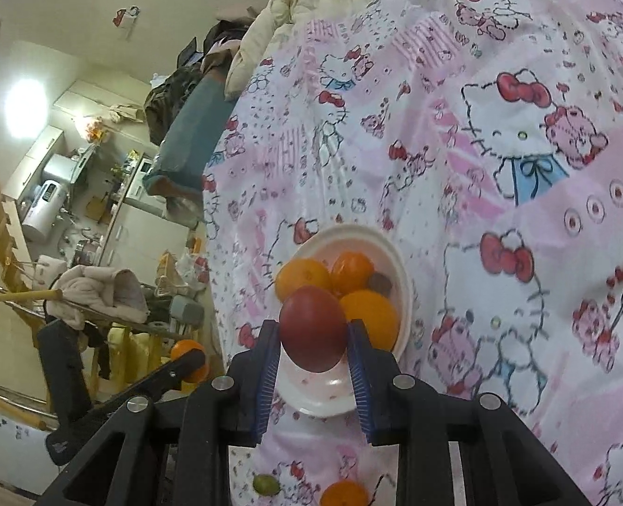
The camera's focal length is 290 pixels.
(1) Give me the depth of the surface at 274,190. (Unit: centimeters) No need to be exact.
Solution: 46 cm
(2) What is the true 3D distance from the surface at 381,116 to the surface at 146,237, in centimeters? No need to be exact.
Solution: 260 cm
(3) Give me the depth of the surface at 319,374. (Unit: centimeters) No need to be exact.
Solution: 29 cm
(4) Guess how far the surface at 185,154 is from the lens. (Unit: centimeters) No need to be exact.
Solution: 55 cm
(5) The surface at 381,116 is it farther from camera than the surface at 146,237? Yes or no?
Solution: No
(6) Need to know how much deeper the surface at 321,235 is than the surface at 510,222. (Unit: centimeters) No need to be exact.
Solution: 15 cm
